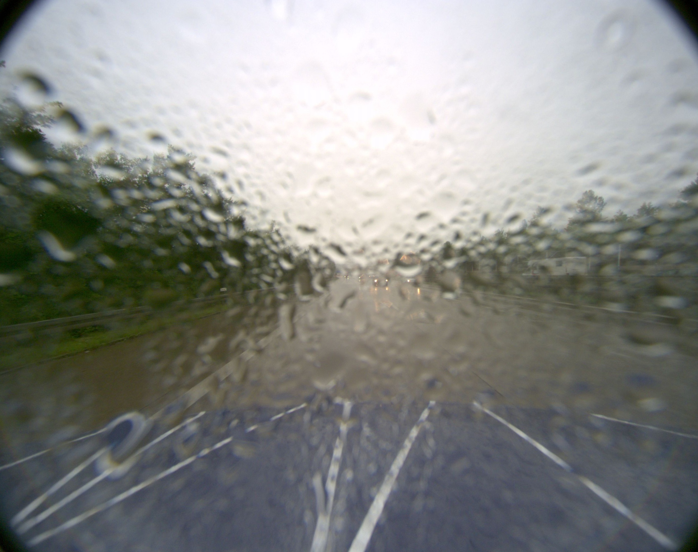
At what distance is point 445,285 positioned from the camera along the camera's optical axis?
2776 cm

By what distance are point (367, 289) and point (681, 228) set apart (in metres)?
34.7

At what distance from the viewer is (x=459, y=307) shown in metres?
10.8

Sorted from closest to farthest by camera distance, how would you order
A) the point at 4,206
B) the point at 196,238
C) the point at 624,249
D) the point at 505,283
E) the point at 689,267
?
1. the point at 4,206
2. the point at 505,283
3. the point at 196,238
4. the point at 689,267
5. the point at 624,249

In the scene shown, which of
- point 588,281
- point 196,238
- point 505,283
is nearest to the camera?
point 588,281

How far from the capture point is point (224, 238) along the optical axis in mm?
17255

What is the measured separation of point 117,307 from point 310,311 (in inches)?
324

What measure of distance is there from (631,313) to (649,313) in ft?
1.81

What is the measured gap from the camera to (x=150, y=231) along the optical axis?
13.3 m

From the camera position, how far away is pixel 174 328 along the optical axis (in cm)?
787

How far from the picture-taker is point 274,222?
35.1 m

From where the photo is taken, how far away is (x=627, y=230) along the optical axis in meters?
31.6

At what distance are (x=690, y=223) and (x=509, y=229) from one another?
173ft

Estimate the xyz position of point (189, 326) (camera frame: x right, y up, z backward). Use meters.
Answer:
(-5.59, -1.67, -8.51)

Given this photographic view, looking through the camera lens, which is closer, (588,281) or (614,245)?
(588,281)

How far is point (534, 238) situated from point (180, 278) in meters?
63.1

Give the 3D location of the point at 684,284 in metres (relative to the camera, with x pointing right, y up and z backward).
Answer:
(10.95, -0.19, -8.03)

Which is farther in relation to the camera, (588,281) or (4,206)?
(588,281)

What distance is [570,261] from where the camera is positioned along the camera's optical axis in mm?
25890

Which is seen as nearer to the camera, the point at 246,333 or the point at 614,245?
the point at 246,333

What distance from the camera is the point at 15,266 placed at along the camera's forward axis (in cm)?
900

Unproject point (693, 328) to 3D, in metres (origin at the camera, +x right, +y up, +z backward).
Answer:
(10.47, -1.53, -7.49)

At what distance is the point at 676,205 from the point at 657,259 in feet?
36.1
